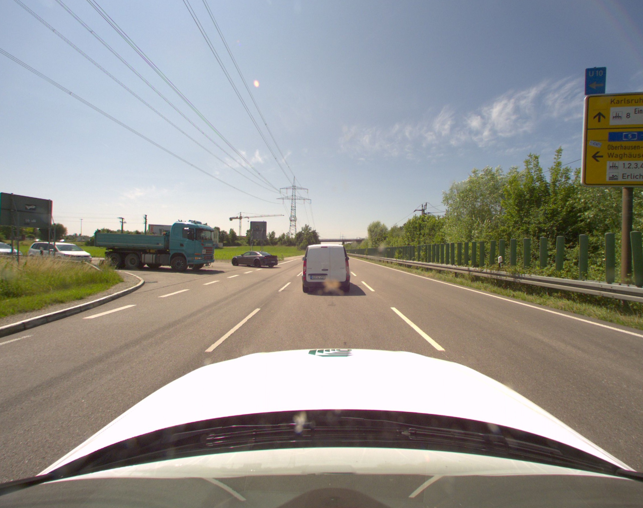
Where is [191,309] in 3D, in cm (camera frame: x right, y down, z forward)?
(-342, 144, 711)

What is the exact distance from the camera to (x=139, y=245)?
1827 cm

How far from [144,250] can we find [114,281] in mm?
8135

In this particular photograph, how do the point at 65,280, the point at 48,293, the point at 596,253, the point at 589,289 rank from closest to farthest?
the point at 589,289
the point at 48,293
the point at 65,280
the point at 596,253

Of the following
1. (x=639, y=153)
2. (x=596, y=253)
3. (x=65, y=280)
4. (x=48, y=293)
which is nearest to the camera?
(x=639, y=153)

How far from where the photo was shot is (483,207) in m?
16.3

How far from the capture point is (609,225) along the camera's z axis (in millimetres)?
8868

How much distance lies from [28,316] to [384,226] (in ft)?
165

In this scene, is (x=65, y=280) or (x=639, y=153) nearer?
(x=639, y=153)

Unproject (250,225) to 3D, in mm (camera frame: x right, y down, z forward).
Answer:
(-9990, -3970, 37414)

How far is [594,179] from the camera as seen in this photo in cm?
714

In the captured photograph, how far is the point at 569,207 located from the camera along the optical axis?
10425mm

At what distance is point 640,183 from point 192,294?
13919 millimetres

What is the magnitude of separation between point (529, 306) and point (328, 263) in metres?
5.81

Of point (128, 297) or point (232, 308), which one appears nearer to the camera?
point (232, 308)

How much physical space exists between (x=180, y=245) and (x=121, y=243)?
4.06 metres

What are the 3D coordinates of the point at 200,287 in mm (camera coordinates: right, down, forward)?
(-5188, 1400, 11531)

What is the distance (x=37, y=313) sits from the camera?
6.30 meters

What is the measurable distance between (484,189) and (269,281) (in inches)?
601

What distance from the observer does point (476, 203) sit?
1990 centimetres

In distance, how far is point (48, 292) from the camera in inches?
339

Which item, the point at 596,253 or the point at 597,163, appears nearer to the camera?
the point at 597,163

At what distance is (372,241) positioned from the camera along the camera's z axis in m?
51.4
